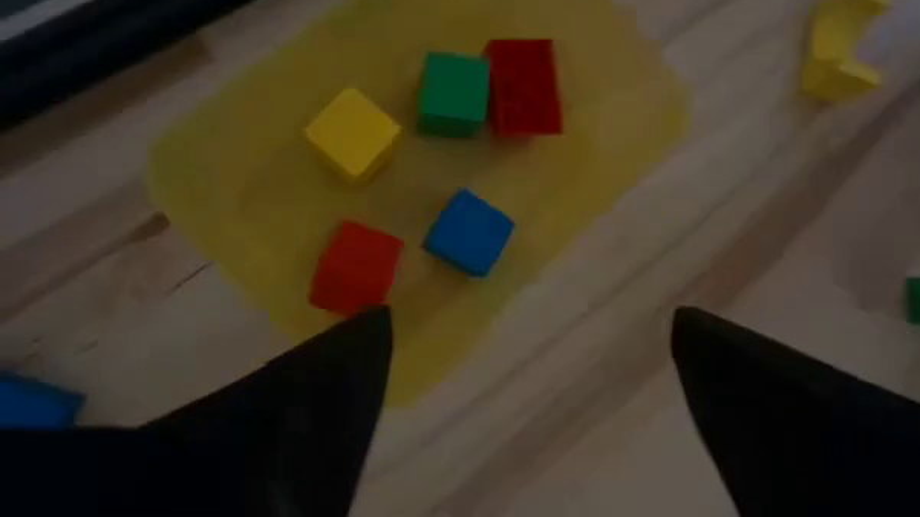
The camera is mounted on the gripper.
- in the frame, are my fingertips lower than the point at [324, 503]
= no
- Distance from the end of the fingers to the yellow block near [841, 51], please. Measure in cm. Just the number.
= 30.9
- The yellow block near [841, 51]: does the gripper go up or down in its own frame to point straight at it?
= up
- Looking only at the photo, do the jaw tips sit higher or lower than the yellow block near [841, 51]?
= lower
